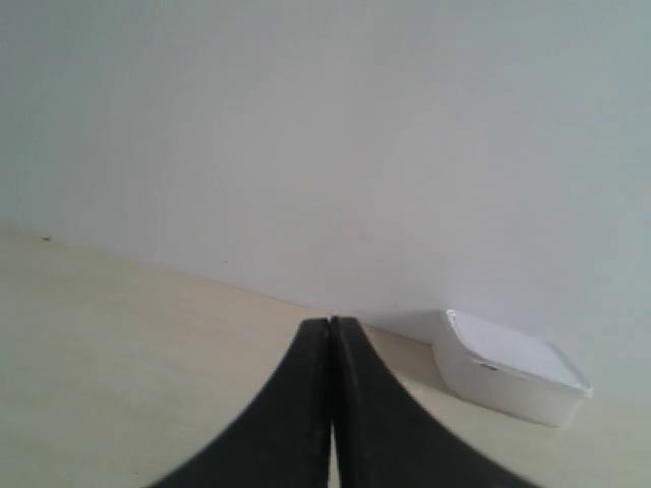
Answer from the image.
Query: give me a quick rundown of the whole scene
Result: A dark gripper points into view from the bottom over a pale, wood-toned surface. A white box-like container with rounded edges sits on the right, near a plain light wall. The rest of the surface is mostly bare.
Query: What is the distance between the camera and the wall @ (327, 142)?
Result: 64.4 cm
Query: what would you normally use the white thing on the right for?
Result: Storing or holding things
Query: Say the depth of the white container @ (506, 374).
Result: 60.3 cm
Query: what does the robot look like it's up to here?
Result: It's unclear from this one frame, but the empty gripper may be getting ready to approach the white container.
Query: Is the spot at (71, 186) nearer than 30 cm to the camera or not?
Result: no
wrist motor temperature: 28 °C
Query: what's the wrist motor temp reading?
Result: The wrist motor temperature is 28 °C.
